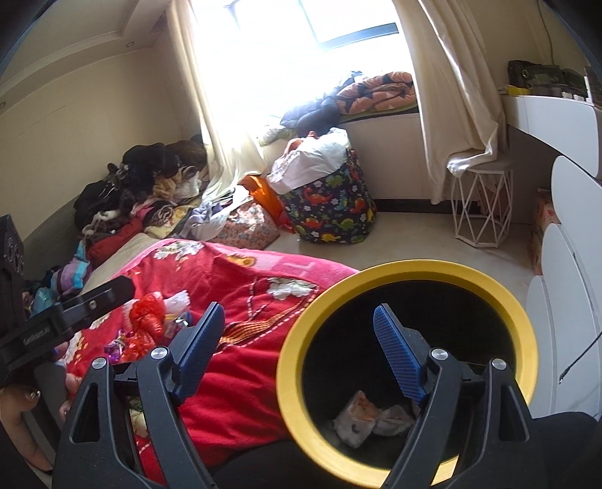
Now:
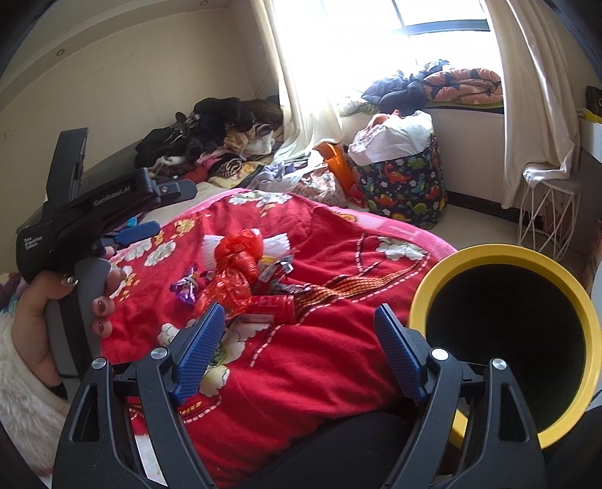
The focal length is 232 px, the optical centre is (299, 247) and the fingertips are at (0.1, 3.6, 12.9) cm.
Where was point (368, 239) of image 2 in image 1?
[259, 282]
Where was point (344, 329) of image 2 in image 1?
[234, 373]
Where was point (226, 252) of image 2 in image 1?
[136, 316]
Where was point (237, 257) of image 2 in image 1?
[143, 319]
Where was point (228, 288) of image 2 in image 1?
[139, 348]
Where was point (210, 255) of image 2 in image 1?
[130, 318]
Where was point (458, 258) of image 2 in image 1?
[340, 289]
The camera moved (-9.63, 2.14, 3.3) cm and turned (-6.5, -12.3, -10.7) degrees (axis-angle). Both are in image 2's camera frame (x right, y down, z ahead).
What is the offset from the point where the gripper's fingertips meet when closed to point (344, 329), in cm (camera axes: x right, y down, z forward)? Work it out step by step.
Same point in image 1: (234, 373)
Lens distortion: too large to triangulate
Estimated depth ≈ 23.4 cm
Right of the camera ≈ 4.8 cm
Down from the camera ≈ 8.9 cm
From the fingertips = (right, down, depth) - fingertips = (4.8, 8.9, 23.4) - (0.1, 3.6, 12.9) = (4.7, 5.3, 10.5) cm
Is that point where the fingertips would close? no
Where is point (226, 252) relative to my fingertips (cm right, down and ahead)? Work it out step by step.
Same point in image 1: (136, 316)
Lens distortion: too large to triangulate
Estimated depth ≈ 29.0 cm
Right of the camera ≈ -9.5 cm
Down from the camera ≈ 0.7 cm
From the fingertips = (right, down, depth) - fingertips = (-9.5, 0.7, 29.0) - (0.1, 3.6, 12.9) = (-9.6, -2.9, 16.1) cm
Is that point where the fingertips would close? no
